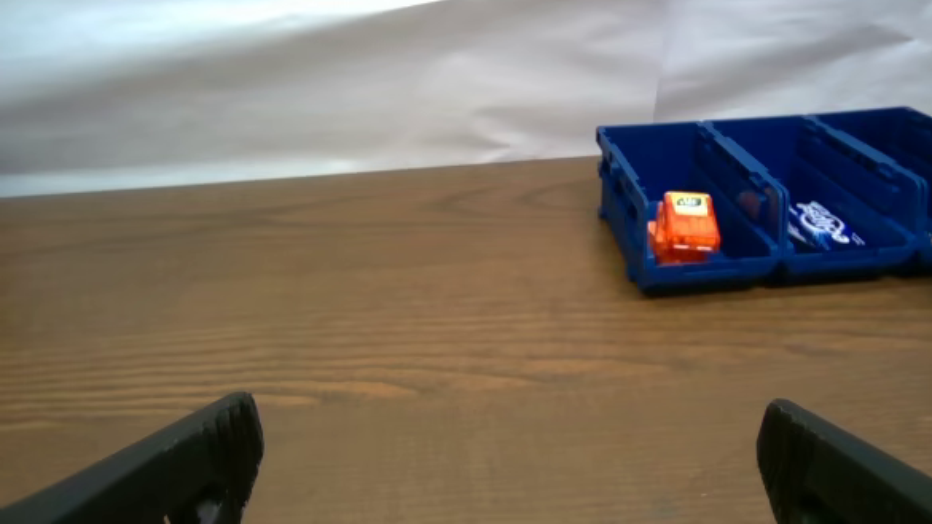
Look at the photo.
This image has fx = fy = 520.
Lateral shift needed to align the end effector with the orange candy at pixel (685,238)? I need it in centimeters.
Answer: right 12.2 cm
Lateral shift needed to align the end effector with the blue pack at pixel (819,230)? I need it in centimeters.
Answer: right 23.6 cm
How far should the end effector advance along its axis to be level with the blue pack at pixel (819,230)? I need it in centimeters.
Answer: 31.4 cm
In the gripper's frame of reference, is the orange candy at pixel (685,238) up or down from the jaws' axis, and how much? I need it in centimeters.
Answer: down 9.9 cm
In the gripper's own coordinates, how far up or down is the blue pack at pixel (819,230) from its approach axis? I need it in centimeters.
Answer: down 10.3 cm
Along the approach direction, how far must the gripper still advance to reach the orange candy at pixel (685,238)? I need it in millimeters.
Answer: 286 mm
